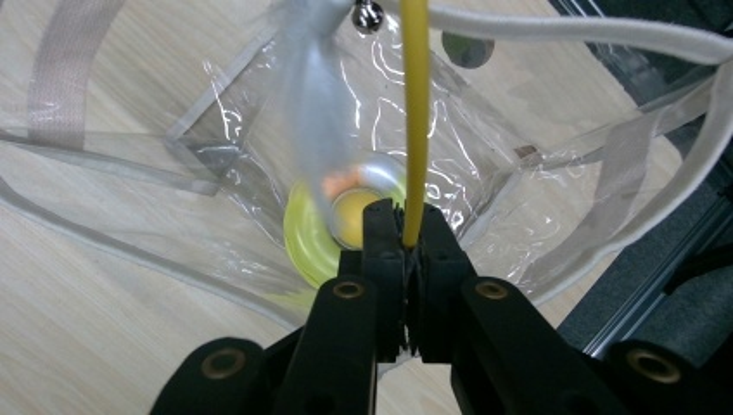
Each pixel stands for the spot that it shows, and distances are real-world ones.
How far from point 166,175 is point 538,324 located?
309 millimetres

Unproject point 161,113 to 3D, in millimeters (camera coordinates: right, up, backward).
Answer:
(-164, 75, -300)

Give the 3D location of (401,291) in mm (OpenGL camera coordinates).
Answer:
(8, -19, -83)

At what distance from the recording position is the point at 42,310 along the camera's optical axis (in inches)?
11.45

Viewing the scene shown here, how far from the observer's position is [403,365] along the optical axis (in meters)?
0.334

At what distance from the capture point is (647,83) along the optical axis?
105.1 cm

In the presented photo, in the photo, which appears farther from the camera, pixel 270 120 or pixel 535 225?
pixel 535 225

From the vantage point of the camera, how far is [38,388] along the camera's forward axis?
292 millimetres

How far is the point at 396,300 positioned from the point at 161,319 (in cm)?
28.9

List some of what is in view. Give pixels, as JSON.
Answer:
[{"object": "yellow cord", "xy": [415, 111]}]

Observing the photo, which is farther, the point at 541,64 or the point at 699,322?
the point at 699,322

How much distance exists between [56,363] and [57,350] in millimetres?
11

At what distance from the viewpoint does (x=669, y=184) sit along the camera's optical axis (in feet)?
0.449

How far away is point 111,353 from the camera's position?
0.299 meters

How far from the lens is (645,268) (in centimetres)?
110.5

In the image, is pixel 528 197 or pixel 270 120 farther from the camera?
pixel 528 197

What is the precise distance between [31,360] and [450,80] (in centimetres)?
41.1

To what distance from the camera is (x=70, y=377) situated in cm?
29.5
